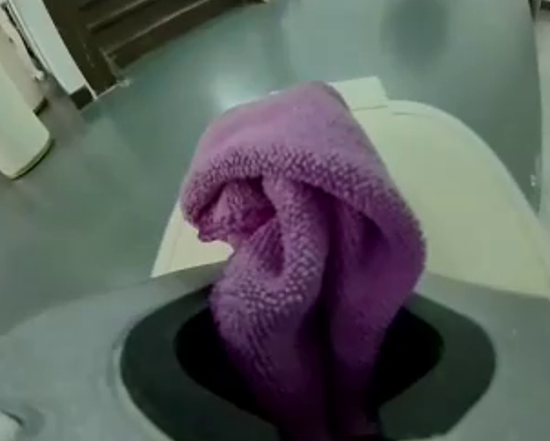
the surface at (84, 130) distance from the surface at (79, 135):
1.4 in
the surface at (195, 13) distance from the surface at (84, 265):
67.7 in
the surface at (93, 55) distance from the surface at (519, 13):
90.1 in
